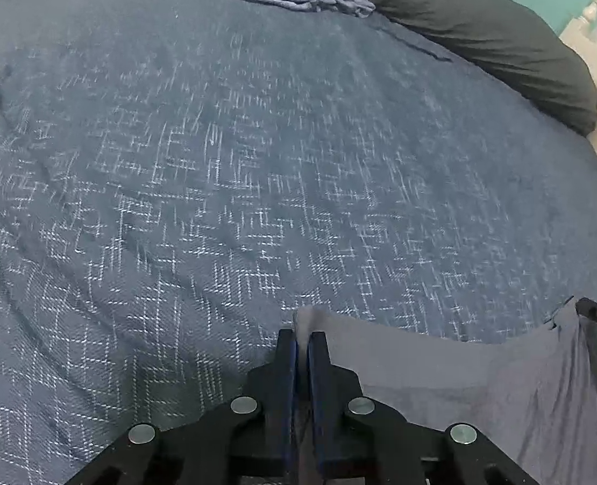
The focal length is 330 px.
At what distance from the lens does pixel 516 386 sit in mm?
181

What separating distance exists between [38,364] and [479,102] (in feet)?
2.147

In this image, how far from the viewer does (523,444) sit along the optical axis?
0.159 meters

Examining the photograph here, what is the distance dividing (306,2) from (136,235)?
0.456m

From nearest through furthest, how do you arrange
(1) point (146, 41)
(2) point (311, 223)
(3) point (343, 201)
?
(2) point (311, 223) < (3) point (343, 201) < (1) point (146, 41)

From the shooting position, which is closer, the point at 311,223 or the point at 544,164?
the point at 311,223

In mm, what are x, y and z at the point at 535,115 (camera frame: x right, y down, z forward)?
(607, -332, 650)

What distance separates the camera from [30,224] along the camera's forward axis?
0.125 metres

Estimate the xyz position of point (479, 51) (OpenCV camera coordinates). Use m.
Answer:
(0.421, -0.450, 0.599)

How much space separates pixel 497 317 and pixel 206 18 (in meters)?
0.406

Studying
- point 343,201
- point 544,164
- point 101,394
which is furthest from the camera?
point 544,164

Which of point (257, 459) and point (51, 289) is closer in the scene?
point (257, 459)

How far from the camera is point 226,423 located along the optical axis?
69 millimetres

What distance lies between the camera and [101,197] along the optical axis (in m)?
0.150

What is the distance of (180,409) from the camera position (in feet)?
0.381

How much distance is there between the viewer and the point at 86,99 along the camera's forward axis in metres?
0.180

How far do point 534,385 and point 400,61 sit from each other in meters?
0.459

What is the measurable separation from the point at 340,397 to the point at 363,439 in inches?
0.65

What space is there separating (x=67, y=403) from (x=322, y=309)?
0.126 meters

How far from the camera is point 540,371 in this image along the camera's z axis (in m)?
0.196

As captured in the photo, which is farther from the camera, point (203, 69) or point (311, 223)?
point (203, 69)

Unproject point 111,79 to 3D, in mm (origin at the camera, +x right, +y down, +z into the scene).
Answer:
(-139, -123, 199)

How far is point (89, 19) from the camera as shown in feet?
0.769
